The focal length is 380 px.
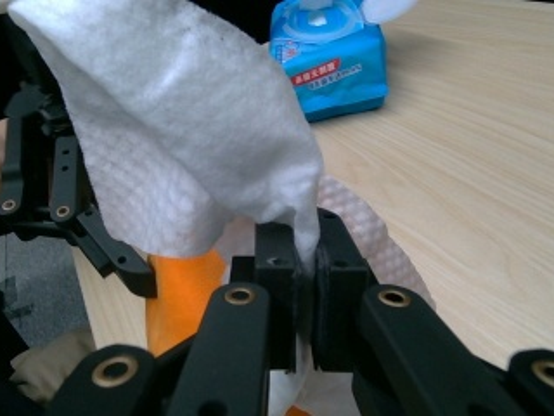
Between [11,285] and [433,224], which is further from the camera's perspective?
[11,285]

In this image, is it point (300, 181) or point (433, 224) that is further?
point (433, 224)

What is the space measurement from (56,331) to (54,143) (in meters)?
1.17

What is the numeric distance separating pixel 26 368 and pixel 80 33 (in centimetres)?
40.6

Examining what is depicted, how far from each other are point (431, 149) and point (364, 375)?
0.29 meters

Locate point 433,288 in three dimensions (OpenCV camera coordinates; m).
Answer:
(0.096, 0.049, 0.236)

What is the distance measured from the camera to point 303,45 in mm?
373

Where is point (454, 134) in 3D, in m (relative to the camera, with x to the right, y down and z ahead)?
(0.153, -0.064, 0.332)

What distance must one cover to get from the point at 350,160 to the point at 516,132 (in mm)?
134

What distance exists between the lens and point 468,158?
30.7 cm

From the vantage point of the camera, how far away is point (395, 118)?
36.7 cm

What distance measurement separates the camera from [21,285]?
1.28m

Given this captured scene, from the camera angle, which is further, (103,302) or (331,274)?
(103,302)

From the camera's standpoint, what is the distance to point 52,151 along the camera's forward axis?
0.559ft

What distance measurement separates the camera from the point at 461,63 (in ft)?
1.34

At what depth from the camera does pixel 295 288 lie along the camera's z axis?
0.249 ft

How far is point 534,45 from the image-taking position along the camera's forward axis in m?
0.40

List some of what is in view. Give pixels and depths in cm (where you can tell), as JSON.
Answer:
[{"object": "fruit", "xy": [179, 295]}, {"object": "white embossed wet wipe", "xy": [177, 141], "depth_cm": 7.8}, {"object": "pack", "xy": [333, 59], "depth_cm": 35.3}]
